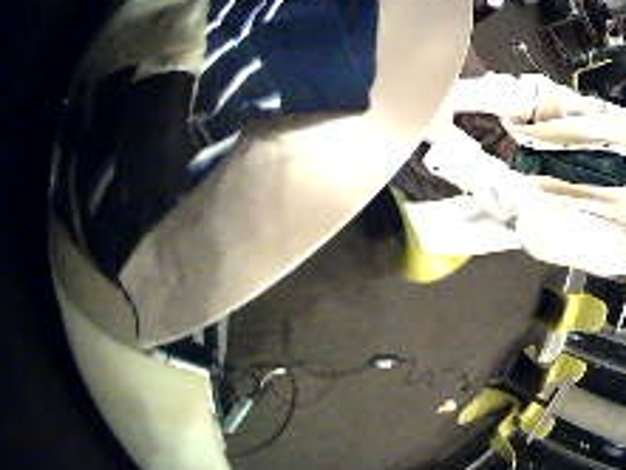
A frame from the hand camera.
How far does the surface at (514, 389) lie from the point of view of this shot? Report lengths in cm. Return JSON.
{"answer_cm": 130.1}
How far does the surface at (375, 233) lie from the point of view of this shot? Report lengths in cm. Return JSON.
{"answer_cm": 100.8}
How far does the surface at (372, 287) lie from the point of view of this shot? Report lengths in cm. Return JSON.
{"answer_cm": 105.6}
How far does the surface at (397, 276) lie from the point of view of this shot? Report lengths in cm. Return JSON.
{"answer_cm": 106.3}
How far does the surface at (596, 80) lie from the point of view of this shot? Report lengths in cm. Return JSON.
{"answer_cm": 31.9}
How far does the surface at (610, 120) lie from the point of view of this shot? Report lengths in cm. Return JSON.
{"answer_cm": 9.3}
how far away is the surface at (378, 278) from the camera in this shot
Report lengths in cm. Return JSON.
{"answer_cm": 105.2}
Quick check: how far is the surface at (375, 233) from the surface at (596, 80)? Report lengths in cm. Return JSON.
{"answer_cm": 226.4}
